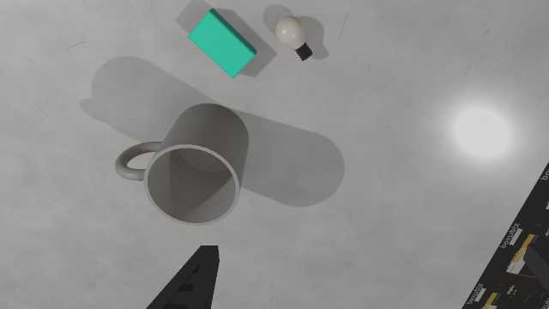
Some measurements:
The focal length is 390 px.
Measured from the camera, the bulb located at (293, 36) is 0.319 m away.
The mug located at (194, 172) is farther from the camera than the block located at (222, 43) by 0.068 m.
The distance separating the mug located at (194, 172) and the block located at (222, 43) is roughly 0.136 m.
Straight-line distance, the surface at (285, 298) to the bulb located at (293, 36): 0.328 m.
